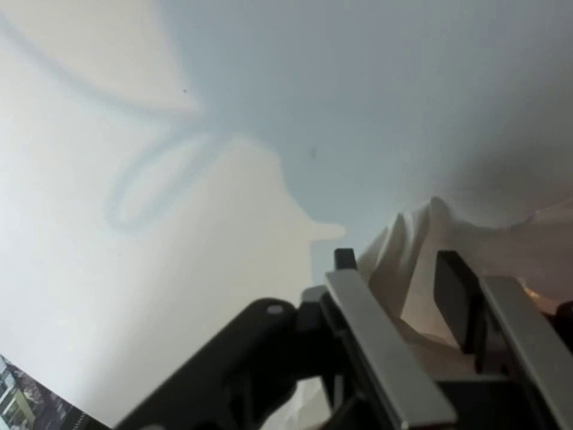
please estimate depth for point (301,214)
Answer: approx. 7.4 inches
What's the front-to-back distance from point (517,369) to point (129,407), relative to the camera?
Answer: approx. 12.5 inches
Work out how far point (342,33) is from the camera's viewpoint.
Answer: approx. 5.1 inches
How far away does point (27,209) sit from the point where this was shot?
Answer: approx. 9.2 inches
